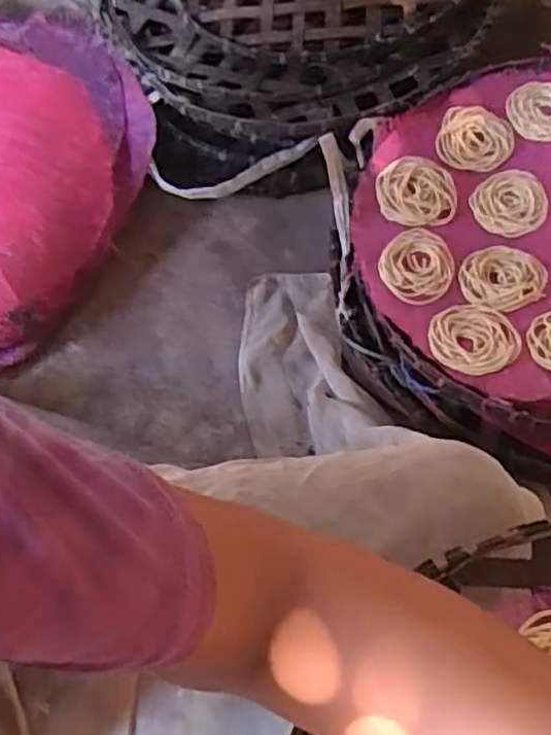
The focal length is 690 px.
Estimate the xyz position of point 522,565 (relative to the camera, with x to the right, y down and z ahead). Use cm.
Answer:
(13.7, 11.0, 36.6)

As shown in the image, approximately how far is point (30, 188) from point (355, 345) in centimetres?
35.4

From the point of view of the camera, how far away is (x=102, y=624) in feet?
0.747

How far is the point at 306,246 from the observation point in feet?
2.436

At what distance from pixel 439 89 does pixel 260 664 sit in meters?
0.597

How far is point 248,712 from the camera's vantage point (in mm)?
390

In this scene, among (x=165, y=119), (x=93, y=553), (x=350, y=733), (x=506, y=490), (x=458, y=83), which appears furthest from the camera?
(x=165, y=119)

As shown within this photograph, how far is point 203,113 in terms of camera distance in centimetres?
73.8

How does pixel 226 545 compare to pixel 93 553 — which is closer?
pixel 93 553

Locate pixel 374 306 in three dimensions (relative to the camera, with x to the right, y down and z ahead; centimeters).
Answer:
(8.6, -5.2, 59.0)

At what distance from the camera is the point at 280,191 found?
2.566ft

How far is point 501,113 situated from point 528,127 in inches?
1.48

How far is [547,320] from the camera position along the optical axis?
567mm

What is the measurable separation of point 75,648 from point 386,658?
12.1cm

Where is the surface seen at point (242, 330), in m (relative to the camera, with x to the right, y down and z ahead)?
(-0.031, -0.035, 0.704)

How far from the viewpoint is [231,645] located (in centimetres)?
28.4

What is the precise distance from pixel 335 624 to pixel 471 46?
2.185ft

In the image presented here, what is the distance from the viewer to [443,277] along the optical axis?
59.2cm

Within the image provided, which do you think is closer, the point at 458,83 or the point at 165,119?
the point at 458,83

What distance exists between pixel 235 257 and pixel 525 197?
305 mm

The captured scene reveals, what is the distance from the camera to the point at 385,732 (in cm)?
27.0

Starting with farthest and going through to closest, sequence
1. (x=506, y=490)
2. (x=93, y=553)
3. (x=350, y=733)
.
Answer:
(x=506, y=490) > (x=350, y=733) > (x=93, y=553)

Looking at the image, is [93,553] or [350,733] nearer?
[93,553]
